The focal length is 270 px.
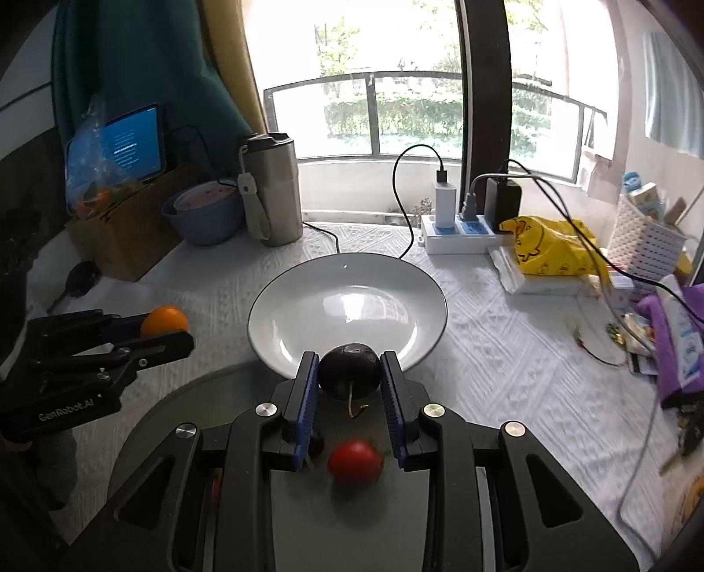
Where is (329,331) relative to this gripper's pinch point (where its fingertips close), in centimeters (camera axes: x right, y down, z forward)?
(-1.9, 0.4, 12.1)

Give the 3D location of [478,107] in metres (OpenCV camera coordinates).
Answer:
(0.195, -0.270, 0.304)

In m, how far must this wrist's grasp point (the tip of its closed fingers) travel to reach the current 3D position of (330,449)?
0.085

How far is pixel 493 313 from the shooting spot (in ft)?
0.813

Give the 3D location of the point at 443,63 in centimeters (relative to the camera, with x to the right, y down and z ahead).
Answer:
(56.9, -133.4, 111.9)

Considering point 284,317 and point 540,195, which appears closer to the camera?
point 284,317

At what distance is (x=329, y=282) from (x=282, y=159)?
18.2 centimetres

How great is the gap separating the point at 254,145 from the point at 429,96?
155.3 centimetres

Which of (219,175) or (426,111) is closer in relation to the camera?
(219,175)

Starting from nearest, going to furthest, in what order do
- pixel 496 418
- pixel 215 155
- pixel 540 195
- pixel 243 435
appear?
1. pixel 243 435
2. pixel 496 418
3. pixel 215 155
4. pixel 540 195

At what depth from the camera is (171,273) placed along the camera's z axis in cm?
37.1

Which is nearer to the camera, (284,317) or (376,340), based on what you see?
(376,340)

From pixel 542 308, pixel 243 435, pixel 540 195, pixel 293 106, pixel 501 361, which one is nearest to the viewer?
pixel 243 435

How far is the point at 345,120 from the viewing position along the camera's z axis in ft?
5.197

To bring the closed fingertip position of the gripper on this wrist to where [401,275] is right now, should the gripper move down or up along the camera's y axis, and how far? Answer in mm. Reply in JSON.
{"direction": "up", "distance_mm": 50}

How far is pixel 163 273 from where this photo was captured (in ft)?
1.225

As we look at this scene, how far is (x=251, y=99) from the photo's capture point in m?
0.327

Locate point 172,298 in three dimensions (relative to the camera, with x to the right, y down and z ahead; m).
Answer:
(-0.245, 0.014, 0.320)

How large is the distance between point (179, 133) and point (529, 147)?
6.581ft

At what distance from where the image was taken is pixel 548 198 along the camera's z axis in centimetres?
22.3

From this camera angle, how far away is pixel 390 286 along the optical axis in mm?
284

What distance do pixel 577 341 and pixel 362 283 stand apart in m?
0.247

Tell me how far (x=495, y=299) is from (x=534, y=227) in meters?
0.098

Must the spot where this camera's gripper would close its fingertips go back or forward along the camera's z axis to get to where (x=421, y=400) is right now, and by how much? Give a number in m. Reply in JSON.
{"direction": "back", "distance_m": 0.045}

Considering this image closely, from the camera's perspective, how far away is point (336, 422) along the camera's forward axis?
0.183 meters

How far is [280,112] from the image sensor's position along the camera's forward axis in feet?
5.365

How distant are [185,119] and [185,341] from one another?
0.519 meters
